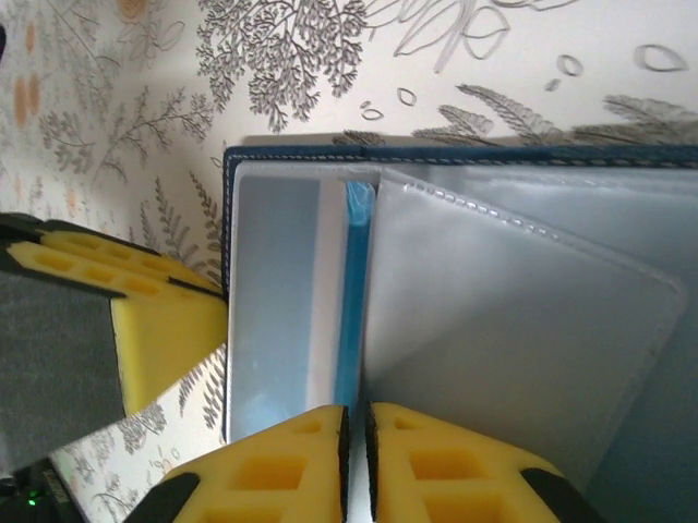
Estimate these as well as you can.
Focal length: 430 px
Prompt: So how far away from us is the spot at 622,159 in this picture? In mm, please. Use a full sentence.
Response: The depth of the spot at 622,159 is 69 millimeters.

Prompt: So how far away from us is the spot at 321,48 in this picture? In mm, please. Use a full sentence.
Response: The depth of the spot at 321,48 is 114 millimeters.

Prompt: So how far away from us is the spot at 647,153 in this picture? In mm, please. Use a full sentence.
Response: The depth of the spot at 647,153 is 67 millimeters.

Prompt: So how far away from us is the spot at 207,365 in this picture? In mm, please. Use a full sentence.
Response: The depth of the spot at 207,365 is 164 millimeters.

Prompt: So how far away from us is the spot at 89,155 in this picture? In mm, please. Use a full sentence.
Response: The depth of the spot at 89,155 is 235 millimeters.

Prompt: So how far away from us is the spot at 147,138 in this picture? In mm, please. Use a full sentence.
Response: The depth of the spot at 147,138 is 185 millimeters.

